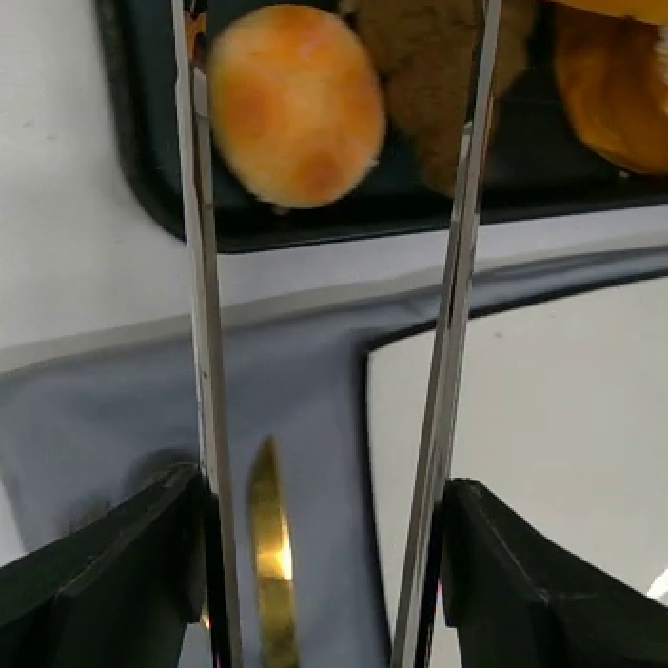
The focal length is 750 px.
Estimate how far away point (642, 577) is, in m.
0.399
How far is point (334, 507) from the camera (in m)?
0.318
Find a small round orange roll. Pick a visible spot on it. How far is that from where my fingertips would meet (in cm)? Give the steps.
Where the fingertips would meet: at (319, 492), depth ≈ 14.9 cm
Small round orange roll: at (297, 101), depth ≈ 24.9 cm
Ahead = object depth − fingertip depth = 24.9 − 14.9 = 10.0 cm
Right of the fingertips ≈ -1.1 cm
Down from the fingertips ≈ -11.9 cm
Distance = √(ahead² + right² + down²) = √(10.0² + (-1.1)² + (-11.9)²) = 15.6 cm
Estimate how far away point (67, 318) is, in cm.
26.4
